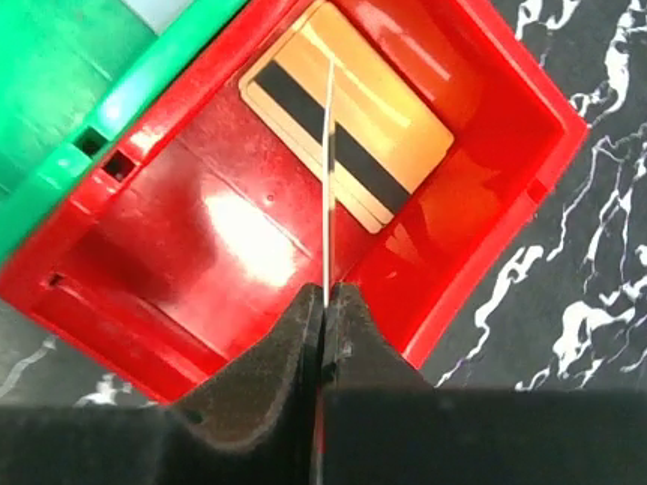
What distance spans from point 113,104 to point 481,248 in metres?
0.126

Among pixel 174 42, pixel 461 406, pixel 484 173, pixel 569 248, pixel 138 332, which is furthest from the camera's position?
pixel 569 248

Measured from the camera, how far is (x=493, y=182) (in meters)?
0.241

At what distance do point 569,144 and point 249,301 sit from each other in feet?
0.469

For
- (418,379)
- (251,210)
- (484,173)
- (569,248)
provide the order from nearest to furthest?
(418,379), (484,173), (251,210), (569,248)

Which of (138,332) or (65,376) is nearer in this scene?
(138,332)

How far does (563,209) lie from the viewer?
32.8 centimetres

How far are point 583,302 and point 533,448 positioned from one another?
0.333 meters

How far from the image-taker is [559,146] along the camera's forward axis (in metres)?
0.221

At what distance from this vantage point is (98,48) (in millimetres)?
250

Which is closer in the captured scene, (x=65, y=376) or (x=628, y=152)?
(x=65, y=376)

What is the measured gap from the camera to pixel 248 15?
0.615ft

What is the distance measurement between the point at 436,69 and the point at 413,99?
1.20 inches

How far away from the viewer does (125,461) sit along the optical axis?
32 mm

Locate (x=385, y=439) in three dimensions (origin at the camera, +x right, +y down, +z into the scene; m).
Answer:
(0.003, 0.010, 0.032)

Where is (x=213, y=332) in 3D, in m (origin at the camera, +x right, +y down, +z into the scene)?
(-0.045, 0.037, 0.276)

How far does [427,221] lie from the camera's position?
264 mm

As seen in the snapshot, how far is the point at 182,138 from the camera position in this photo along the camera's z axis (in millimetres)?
262

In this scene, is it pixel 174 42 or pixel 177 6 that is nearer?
pixel 174 42

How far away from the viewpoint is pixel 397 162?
285 mm

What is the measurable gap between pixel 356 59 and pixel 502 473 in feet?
0.841

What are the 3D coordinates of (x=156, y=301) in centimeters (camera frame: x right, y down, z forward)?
(-6.6, 2.3, 26.7)

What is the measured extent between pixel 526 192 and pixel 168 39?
0.413ft
